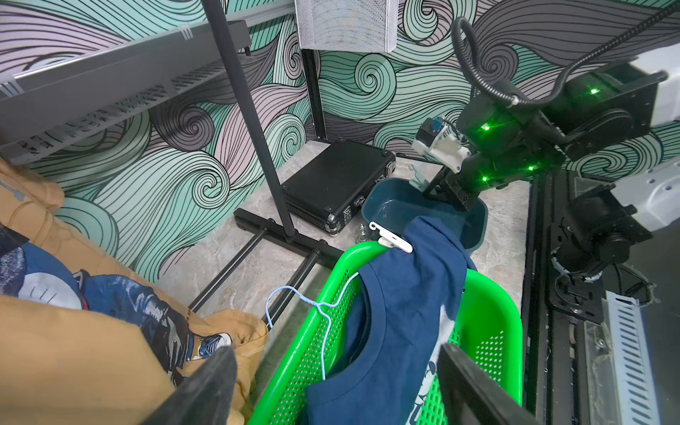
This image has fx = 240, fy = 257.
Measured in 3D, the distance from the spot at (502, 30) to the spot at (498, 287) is 53.4 centimeters.
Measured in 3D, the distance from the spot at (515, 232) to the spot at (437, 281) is 29.9 centimeters.
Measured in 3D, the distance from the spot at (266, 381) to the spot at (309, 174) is 45.0 centimeters.
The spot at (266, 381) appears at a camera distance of 39.2 centimeters.
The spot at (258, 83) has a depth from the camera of 67.9 centimeters.
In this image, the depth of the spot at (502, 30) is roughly 52.8 centimeters.
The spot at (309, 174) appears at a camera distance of 65.5 centimeters.
